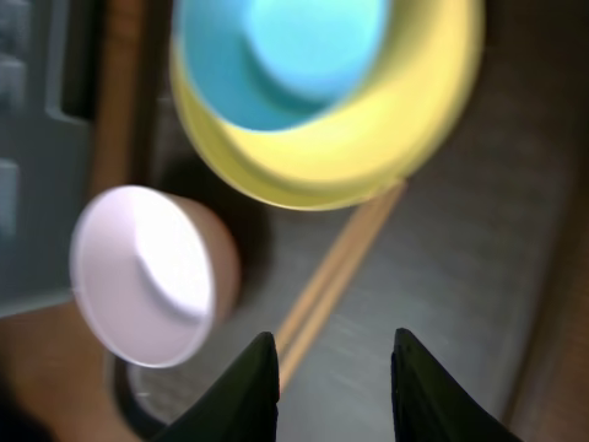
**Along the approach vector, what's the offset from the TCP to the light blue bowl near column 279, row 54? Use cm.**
20.1

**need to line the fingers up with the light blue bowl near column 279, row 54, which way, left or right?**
left

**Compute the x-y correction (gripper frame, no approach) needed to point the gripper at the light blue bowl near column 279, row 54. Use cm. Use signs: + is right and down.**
-3.1, -6.1

